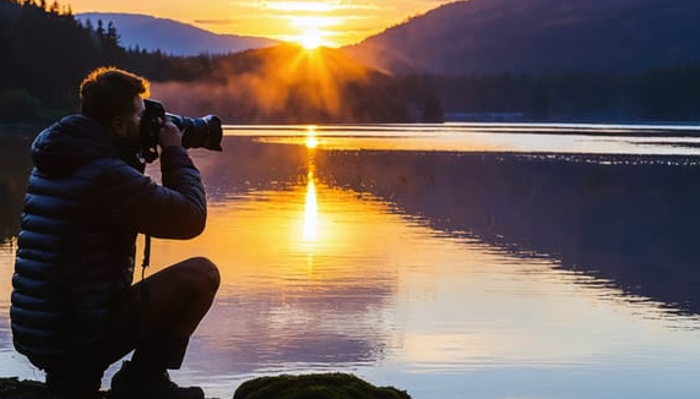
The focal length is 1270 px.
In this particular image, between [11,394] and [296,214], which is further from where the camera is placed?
[296,214]

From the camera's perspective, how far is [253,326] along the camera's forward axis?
17.8 meters

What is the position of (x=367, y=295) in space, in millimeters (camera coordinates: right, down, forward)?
(288, 1620, 21422)

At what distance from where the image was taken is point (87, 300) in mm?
8177

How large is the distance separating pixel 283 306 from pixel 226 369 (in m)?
4.91

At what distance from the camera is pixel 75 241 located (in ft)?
26.6

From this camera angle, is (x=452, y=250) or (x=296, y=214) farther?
(x=296, y=214)

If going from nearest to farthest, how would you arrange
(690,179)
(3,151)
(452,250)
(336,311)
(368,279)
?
(336,311), (368,279), (452,250), (690,179), (3,151)

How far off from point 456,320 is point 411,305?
1371mm

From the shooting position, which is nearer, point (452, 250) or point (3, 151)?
point (452, 250)

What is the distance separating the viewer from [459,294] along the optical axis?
71.3ft

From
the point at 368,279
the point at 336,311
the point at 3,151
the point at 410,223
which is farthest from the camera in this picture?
the point at 3,151

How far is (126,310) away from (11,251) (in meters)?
18.2

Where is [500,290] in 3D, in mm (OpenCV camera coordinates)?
(2638, 1597, 22321)

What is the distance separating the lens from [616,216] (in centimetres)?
3794

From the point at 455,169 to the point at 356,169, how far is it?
15.6ft

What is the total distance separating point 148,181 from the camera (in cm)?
811

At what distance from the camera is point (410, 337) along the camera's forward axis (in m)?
17.5

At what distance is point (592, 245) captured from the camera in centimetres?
3054

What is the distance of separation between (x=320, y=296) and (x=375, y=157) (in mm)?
54527

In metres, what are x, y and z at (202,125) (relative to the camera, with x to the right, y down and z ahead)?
(-1.02, -0.51, 8.73)

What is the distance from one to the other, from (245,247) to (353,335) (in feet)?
35.0

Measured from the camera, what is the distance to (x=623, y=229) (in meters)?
34.4
